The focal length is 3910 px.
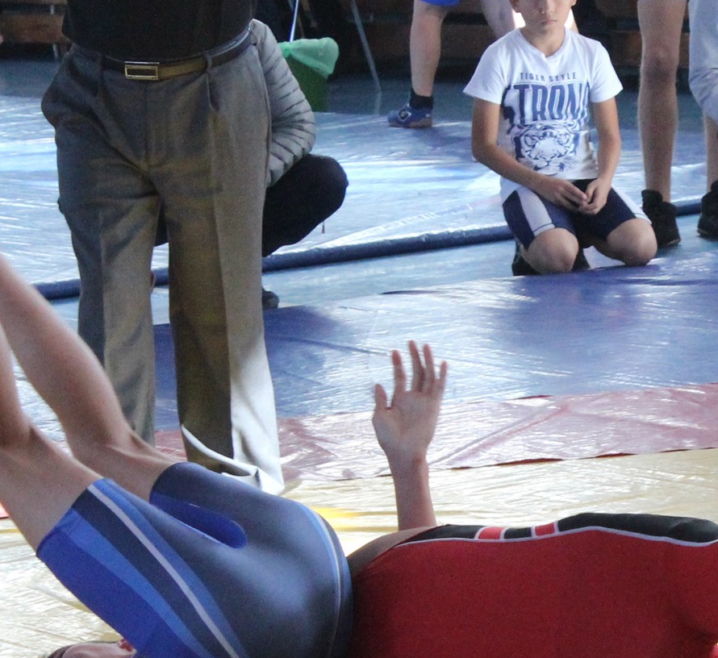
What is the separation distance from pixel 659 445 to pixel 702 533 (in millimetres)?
2880

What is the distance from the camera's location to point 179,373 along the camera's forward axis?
6829 millimetres

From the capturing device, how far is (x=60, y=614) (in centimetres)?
568

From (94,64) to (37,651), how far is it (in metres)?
1.49

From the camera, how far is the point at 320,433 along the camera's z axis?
290 inches

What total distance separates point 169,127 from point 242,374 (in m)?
0.46

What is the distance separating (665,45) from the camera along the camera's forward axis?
11241 mm

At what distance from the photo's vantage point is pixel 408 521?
4779 millimetres

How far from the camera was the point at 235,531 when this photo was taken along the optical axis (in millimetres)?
4357

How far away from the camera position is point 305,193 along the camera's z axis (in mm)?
9699

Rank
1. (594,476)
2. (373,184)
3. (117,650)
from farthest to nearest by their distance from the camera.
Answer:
1. (373,184)
2. (594,476)
3. (117,650)

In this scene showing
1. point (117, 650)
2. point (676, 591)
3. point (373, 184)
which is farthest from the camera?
point (373, 184)

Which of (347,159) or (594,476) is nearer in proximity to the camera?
(594,476)

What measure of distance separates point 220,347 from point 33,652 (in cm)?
139

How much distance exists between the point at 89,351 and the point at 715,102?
5.75 metres

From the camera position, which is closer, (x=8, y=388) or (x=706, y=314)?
(x=8, y=388)

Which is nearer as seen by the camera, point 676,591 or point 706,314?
point 676,591

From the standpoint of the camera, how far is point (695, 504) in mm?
6063

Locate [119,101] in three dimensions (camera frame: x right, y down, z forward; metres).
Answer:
(-0.40, -0.38, 6.55)

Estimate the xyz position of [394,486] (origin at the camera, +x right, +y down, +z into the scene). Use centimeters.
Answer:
(5, 21, 526)

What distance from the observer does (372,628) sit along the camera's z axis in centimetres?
437

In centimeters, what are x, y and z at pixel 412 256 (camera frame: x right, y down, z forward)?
(15, -21, 1112)

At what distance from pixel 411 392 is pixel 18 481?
0.66m
